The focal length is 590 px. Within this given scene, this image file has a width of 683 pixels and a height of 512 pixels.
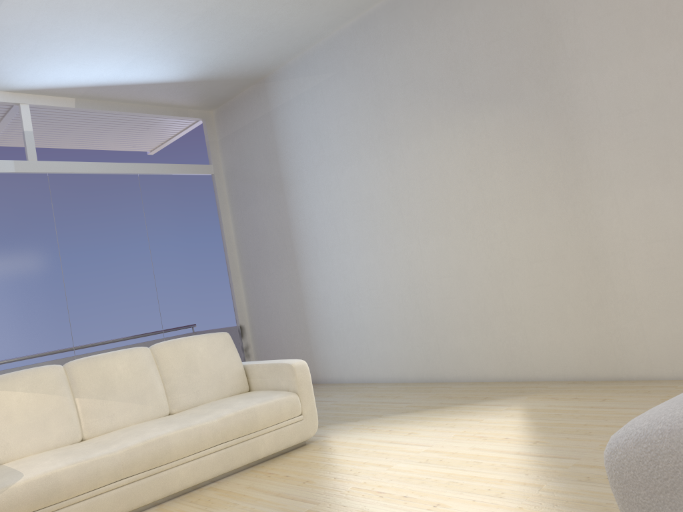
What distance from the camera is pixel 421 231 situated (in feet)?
17.8

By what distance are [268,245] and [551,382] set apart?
372 cm

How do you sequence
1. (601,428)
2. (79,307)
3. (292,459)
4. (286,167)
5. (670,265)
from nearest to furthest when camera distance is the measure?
(601,428) < (292,459) < (670,265) < (79,307) < (286,167)

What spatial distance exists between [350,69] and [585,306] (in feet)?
10.5

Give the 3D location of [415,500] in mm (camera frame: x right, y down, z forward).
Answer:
(336, 1106, 2675)

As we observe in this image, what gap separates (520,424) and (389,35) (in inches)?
145

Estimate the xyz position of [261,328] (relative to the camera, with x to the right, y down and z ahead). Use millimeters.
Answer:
(-1001, 902, 7370)

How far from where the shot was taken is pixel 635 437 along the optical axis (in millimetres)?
561

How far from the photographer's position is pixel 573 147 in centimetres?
436

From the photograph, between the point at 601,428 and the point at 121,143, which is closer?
the point at 601,428

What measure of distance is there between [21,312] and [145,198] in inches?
72.8

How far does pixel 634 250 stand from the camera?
13.5 feet

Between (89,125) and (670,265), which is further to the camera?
(89,125)

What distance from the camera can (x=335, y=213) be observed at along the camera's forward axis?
6.23 meters

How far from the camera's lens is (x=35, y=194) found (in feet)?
20.0

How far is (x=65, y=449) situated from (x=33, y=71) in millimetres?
3983

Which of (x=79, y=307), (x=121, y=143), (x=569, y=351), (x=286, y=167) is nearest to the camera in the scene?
(x=569, y=351)

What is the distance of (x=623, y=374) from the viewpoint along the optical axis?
4.24 meters

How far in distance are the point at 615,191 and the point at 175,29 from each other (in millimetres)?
3971

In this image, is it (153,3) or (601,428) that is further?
(153,3)

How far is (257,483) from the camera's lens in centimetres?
336

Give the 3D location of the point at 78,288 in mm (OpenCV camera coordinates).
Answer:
(-2773, 341, 6234)

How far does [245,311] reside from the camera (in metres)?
7.56
